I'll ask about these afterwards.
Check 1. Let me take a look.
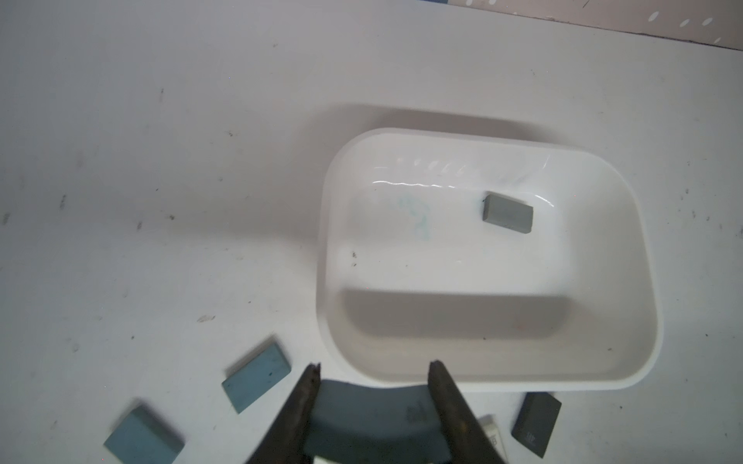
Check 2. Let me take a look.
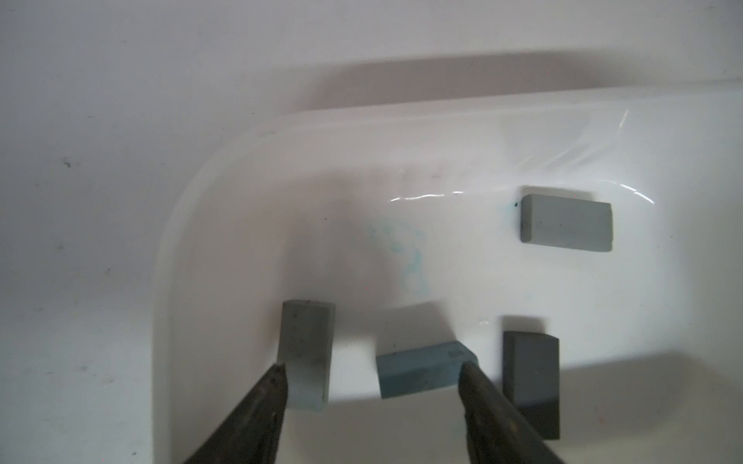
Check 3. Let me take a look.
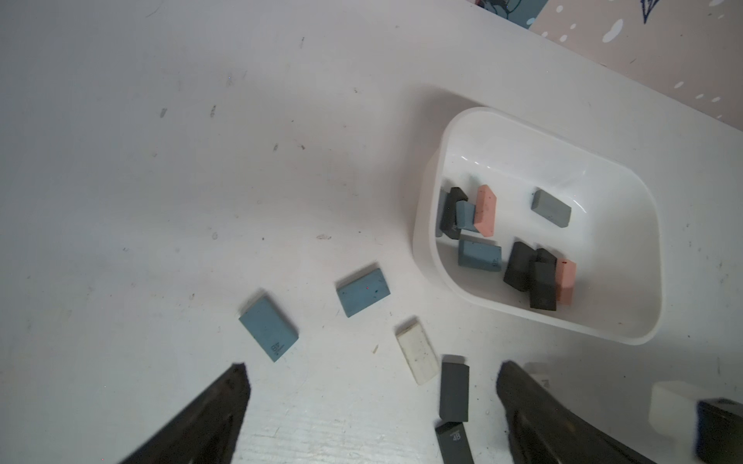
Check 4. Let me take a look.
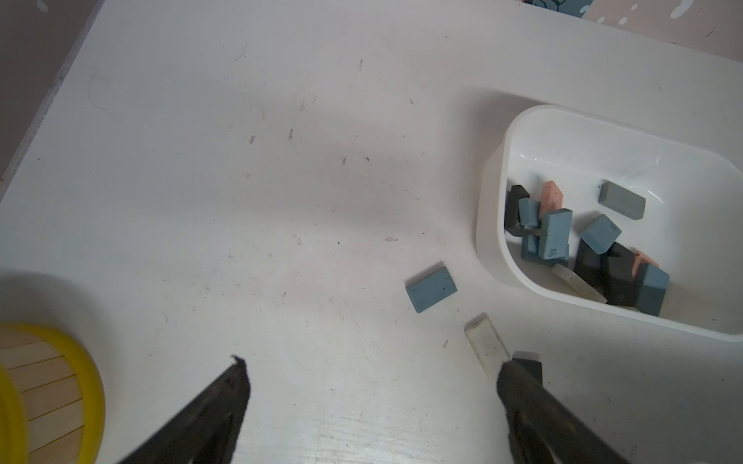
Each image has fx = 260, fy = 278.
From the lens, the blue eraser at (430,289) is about 25 centimetres away.
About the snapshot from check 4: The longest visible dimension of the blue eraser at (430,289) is 5 centimetres.
